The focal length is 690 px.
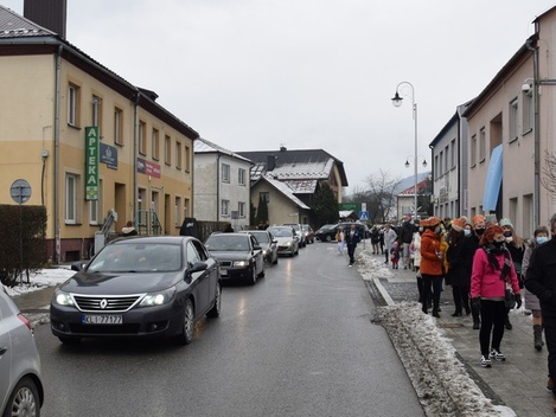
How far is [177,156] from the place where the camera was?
41.5m

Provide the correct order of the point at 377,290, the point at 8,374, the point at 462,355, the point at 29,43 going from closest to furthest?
the point at 8,374 → the point at 462,355 → the point at 377,290 → the point at 29,43

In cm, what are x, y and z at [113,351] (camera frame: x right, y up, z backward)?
(-216, -188, -906)

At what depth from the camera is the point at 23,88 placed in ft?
77.0

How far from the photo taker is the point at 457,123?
40519 mm

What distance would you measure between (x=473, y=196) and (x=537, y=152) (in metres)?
12.9

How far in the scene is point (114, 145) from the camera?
29.9 meters

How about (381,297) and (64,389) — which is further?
(381,297)

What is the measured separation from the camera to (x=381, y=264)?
2751 centimetres

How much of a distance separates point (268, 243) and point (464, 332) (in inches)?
728

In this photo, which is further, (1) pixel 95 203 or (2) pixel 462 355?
(1) pixel 95 203

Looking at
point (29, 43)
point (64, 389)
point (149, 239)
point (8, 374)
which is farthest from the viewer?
point (29, 43)

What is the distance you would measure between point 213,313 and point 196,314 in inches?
86.0

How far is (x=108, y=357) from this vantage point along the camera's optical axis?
8659 millimetres

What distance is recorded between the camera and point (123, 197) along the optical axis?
31.1 meters

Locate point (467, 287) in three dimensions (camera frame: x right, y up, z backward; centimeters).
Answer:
(328, -137, -1190)

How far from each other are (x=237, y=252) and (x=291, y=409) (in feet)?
45.0

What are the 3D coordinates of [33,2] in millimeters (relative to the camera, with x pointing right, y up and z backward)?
(-10313, 8676, -29804)

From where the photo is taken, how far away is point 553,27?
21.1 m

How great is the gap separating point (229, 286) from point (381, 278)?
469 centimetres

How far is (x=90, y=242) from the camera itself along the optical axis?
85.9 feet

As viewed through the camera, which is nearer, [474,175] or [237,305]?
[237,305]

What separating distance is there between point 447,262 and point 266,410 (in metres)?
6.99
